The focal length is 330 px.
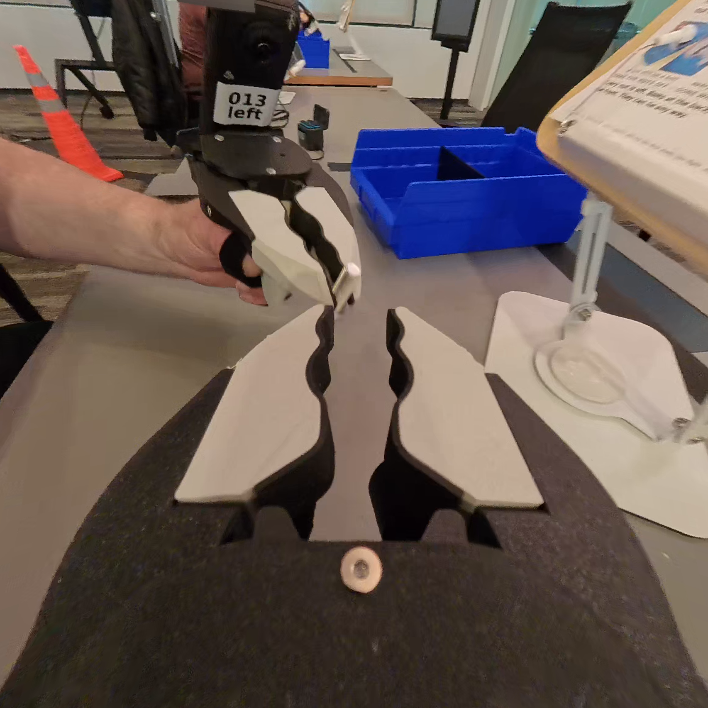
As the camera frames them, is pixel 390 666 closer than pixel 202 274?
Yes

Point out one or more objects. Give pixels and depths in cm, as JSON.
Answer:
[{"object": "orange cone", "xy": [64, 122], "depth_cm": 200.6}]

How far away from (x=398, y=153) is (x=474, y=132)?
131 millimetres

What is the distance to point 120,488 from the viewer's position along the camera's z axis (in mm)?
65

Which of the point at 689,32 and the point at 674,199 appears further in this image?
the point at 689,32

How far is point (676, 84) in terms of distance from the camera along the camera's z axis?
204 mm

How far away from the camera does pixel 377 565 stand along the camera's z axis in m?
0.052

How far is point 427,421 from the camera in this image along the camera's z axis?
0.257 ft

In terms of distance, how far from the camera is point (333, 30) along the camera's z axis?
3675mm

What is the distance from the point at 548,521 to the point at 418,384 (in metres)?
0.040

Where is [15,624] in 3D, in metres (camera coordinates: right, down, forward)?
(-0.173, 0.138, 0.181)

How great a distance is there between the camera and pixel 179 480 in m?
0.066

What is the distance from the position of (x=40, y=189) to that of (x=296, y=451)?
0.372m

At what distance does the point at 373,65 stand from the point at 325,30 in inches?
114.14

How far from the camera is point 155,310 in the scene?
0.348m

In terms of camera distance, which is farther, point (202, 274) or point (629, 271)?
point (629, 271)

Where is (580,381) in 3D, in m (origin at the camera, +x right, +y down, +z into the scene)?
(0.197, 0.023, 0.288)

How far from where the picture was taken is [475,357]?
0.319 m
